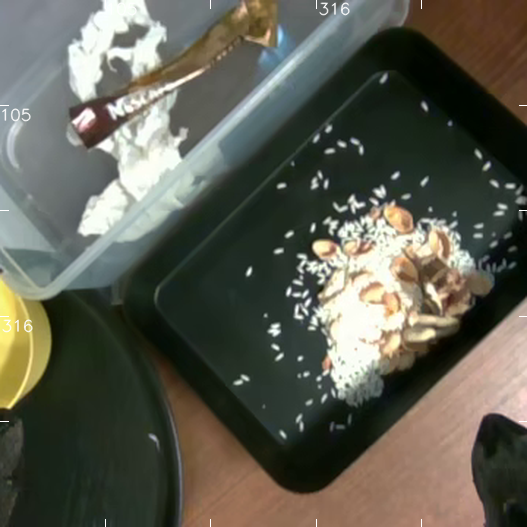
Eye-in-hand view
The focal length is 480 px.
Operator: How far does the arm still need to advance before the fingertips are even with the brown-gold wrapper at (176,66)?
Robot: I'd say 29.8 cm.
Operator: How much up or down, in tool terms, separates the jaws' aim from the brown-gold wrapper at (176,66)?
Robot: Offset is 5.7 cm up.
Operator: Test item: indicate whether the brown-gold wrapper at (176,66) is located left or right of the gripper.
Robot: The brown-gold wrapper at (176,66)? left.
